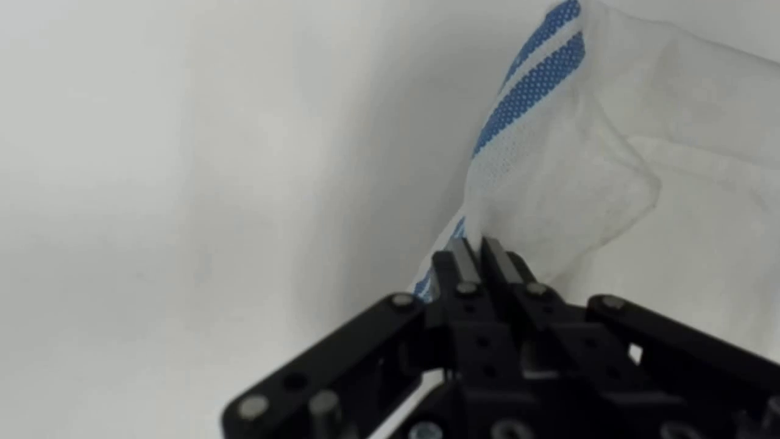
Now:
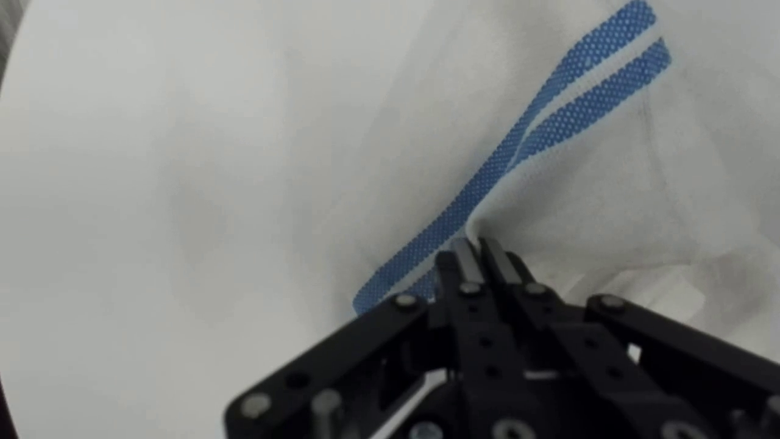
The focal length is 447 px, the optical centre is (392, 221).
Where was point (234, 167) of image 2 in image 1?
out of view
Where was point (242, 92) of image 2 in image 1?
out of view
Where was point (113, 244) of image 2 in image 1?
out of view
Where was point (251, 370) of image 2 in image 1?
out of view
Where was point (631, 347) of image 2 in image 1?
on the gripper
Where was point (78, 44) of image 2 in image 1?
out of view
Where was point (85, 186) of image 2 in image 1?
out of view
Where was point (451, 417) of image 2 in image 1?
on the gripper
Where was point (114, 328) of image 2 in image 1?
out of view
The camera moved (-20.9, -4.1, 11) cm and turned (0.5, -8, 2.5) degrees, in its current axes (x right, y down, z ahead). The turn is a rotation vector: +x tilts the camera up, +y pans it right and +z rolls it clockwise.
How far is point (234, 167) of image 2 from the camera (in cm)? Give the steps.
Match in image 1: out of view, so can't triangulate
Depth: about 25.1 cm
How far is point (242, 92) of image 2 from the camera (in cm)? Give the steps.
Match in image 1: out of view, so can't triangulate
Depth: about 23.7 cm
